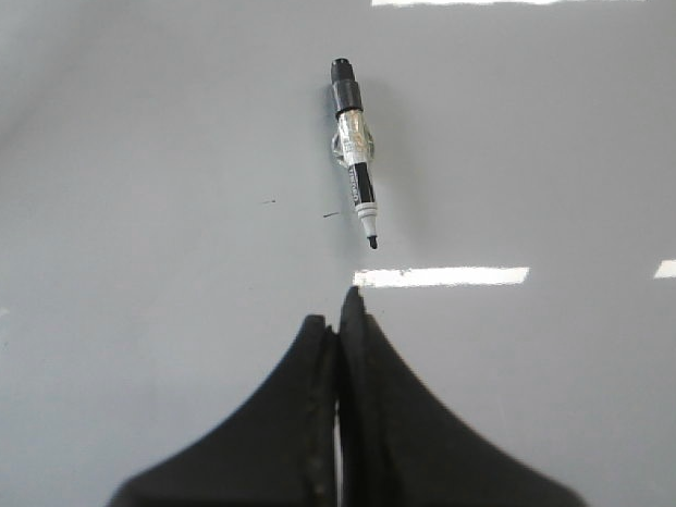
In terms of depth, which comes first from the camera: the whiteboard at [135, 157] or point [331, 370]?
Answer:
point [331, 370]
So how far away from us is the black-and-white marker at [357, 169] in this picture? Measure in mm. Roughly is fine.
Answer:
351mm
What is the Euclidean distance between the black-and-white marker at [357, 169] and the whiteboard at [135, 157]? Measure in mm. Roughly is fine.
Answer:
158mm
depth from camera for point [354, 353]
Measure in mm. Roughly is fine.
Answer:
96mm
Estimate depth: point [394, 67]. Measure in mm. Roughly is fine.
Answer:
392mm
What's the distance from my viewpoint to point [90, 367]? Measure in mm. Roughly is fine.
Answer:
357mm
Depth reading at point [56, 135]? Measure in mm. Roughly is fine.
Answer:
379mm
